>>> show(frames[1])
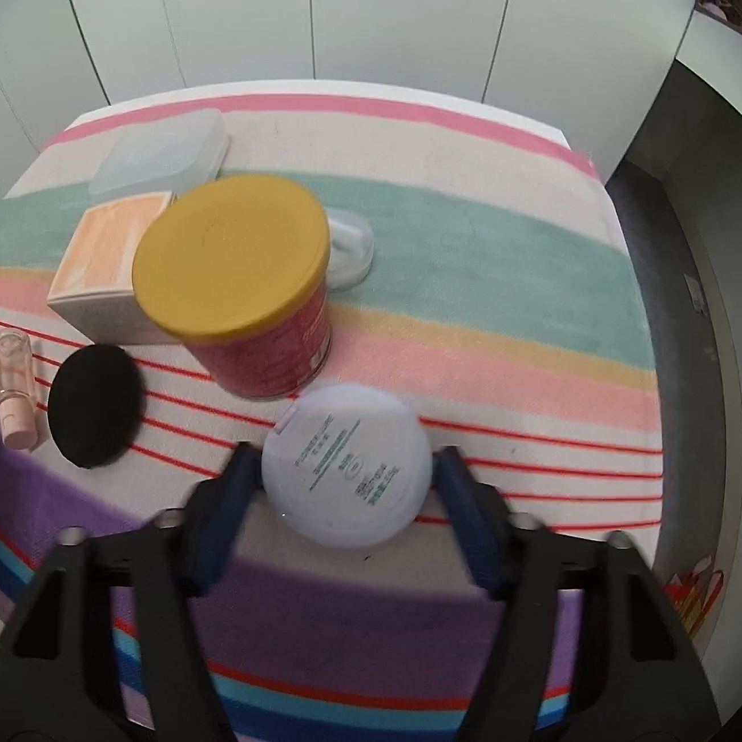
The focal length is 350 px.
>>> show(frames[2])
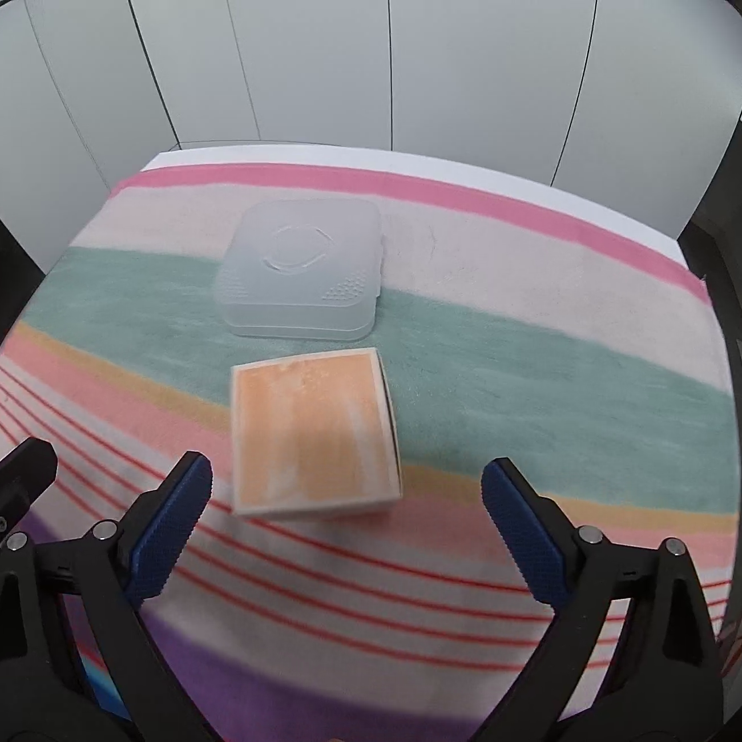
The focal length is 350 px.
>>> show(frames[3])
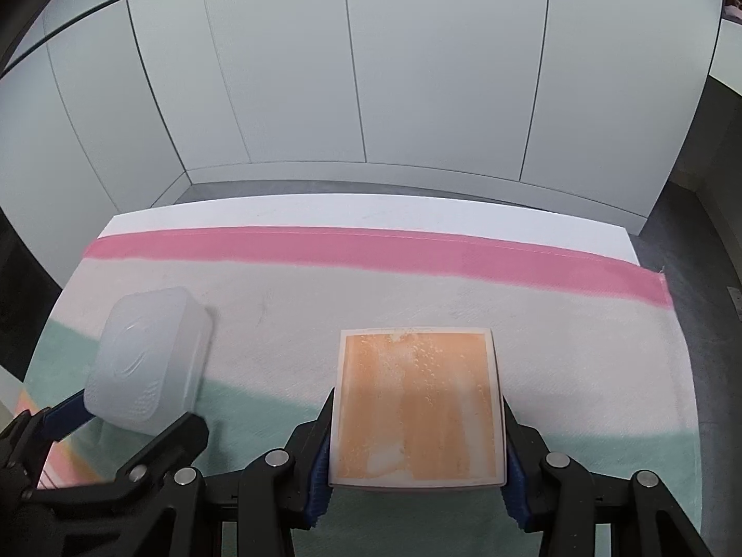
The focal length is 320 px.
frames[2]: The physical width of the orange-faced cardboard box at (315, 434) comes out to 50 mm.
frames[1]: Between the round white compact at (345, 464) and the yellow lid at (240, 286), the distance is 62 mm.
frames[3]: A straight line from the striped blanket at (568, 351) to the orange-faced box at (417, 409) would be 93 mm long.
